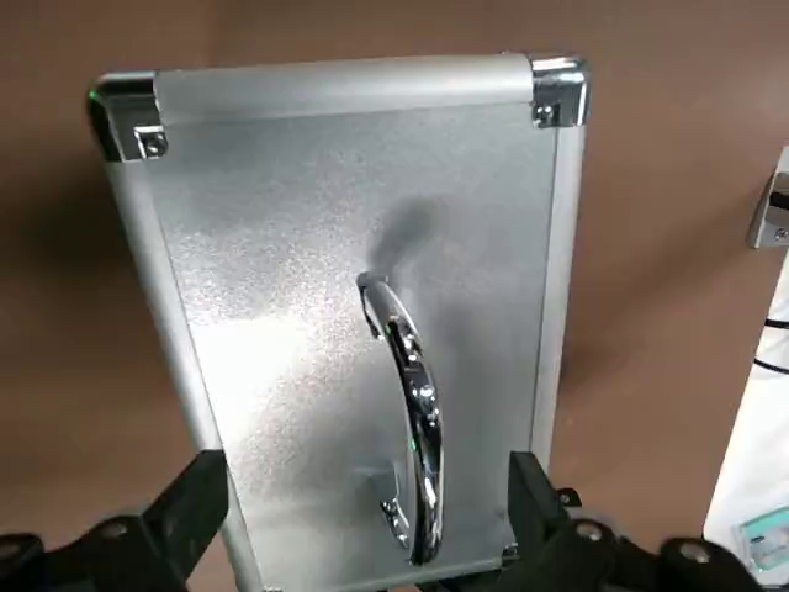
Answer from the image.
[INFO] tool-frame planar end effector move to the chrome handle at pixel (412,407): Right by 1.3 cm / up by 2.2 cm.
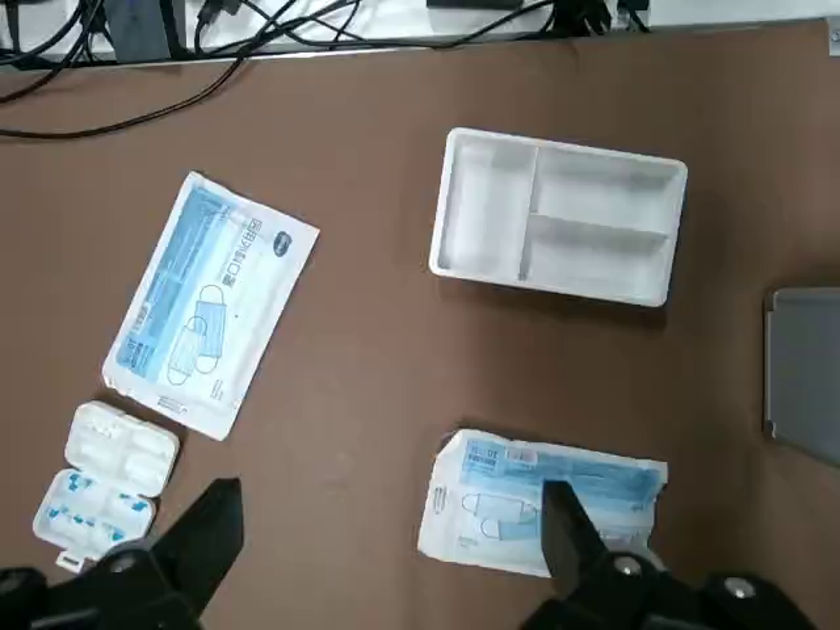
[INFO] tool-frame planar end effector move to the kit: Right by 14.2 cm / up by 11.1 cm.
